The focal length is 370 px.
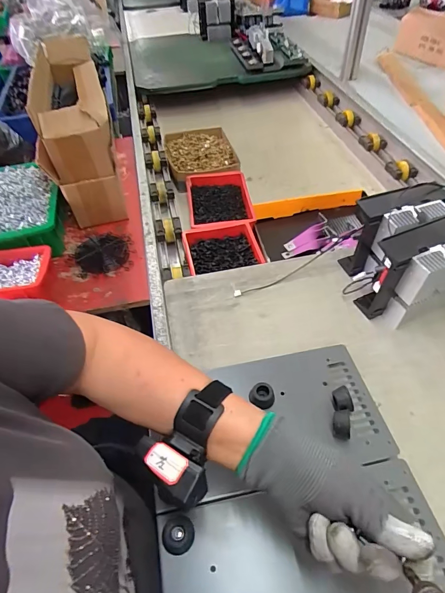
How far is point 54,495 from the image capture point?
0.242 metres

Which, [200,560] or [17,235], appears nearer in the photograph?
[200,560]

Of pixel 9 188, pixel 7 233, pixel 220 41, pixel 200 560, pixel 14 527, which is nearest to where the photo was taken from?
pixel 14 527

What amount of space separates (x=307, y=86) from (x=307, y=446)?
1221mm

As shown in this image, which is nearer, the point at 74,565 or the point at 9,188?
the point at 74,565

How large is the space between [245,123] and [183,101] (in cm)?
21.2

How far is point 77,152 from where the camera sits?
24.52 inches

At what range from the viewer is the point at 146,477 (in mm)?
575

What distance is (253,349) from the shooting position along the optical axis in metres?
0.507

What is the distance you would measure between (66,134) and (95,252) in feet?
0.653

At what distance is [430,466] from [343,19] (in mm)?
1896

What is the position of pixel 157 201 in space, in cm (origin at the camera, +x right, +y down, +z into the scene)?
(-14.2, -20.7, 80.4)

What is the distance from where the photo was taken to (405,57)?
1204 millimetres

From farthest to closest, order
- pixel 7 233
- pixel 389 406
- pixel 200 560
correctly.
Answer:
pixel 7 233, pixel 389 406, pixel 200 560

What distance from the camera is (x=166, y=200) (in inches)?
32.89

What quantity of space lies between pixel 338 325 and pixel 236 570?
32.6 cm

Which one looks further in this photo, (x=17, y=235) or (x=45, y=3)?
(x=45, y=3)

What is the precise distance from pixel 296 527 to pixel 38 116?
0.676 meters

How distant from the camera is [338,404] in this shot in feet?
1.375

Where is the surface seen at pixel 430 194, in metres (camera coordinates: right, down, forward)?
(0.303, -0.149, 0.534)

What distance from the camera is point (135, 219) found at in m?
0.718

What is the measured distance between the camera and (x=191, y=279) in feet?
1.972

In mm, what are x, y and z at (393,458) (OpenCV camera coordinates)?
(185, 176, 398)
